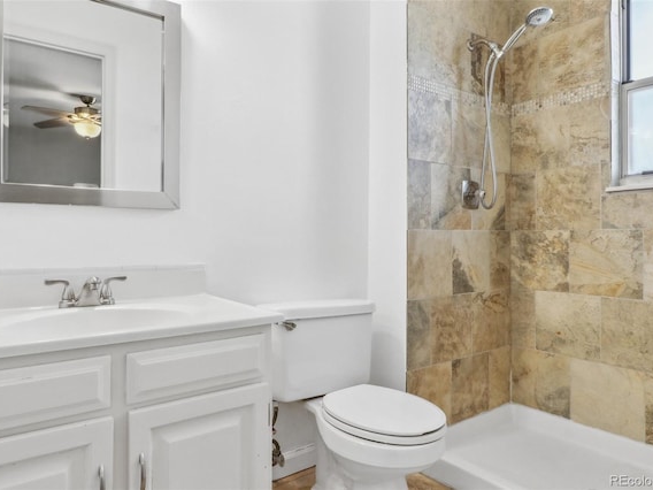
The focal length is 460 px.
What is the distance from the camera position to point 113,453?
105cm

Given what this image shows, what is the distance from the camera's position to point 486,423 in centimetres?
231

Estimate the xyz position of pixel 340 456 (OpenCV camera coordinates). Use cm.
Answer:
(5, 69, 150)

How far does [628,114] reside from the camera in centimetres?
214

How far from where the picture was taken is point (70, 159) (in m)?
1.46

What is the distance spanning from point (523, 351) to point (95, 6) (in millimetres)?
2441

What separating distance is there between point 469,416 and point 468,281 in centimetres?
66

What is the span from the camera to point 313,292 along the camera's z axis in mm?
2034

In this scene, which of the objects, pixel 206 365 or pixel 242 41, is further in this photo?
pixel 242 41

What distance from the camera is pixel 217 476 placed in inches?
47.6

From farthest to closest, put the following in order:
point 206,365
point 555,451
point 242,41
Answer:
point 555,451 → point 242,41 → point 206,365

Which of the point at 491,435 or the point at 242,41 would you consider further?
the point at 491,435

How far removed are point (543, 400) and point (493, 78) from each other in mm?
1669

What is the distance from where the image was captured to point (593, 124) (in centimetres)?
216

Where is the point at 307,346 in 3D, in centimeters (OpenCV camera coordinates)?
(-7, 39, 175)

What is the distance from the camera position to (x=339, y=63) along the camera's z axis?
2.11 metres

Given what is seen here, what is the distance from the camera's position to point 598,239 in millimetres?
2137

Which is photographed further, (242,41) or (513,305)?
(513,305)

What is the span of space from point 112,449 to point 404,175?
4.97 feet

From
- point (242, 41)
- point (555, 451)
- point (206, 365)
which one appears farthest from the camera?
point (555, 451)

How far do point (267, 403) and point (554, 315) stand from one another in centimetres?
165

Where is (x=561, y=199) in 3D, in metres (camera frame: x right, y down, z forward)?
(1.15, -0.22, 2.27)

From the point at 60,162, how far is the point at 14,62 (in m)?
0.32
